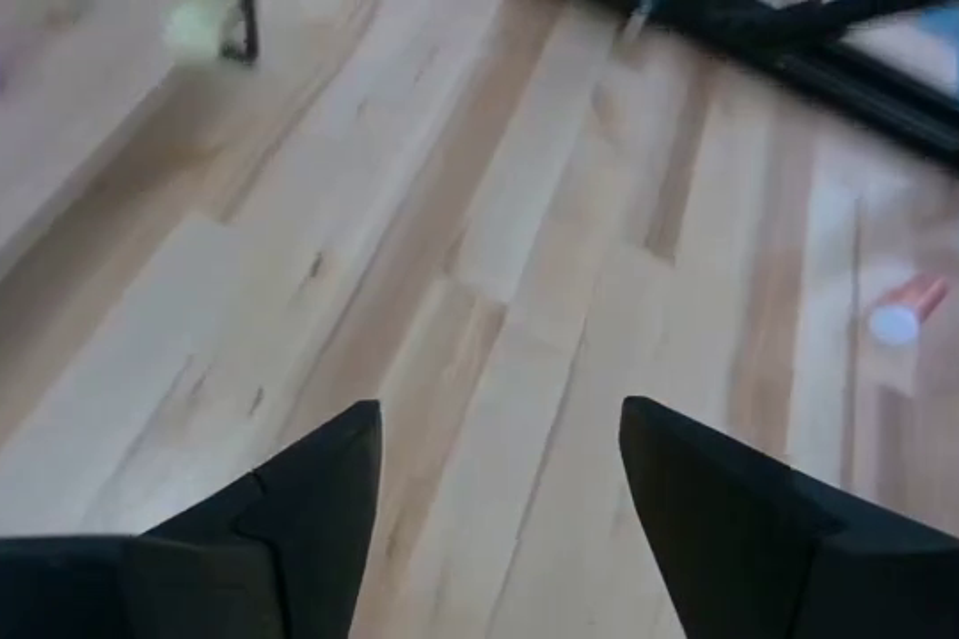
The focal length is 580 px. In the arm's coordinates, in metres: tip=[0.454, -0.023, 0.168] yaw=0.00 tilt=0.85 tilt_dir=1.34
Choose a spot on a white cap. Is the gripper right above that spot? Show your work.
White cap: at (894, 322)
Where the gripper would land: (376, 537)
Error right in the image ≈ 0.342 m
Error up in the image ≈ 0.144 m
Image right, in the arm's axes = (cos(yaw), sin(yaw)) = (cos(0.00), sin(0.00)) = (1.000, 0.000)
Image up, in the arm's axes = (-sin(yaw), cos(yaw)) = (0.000, 1.000)
Move = error right · image right + error up · image up = 0.342 · (1.000, 0.000) + 0.144 · (0.000, 1.000) = (0.342, 0.144) m
Goal = tip + move = (0.454, -0.023) + (0.342, 0.144) = (0.796, 0.121) m
Length of the move = √(0.342² + 0.144²) = 0.371 m
Lined up (within 0.02 m)? 0.371 ≥ 0.02, so no
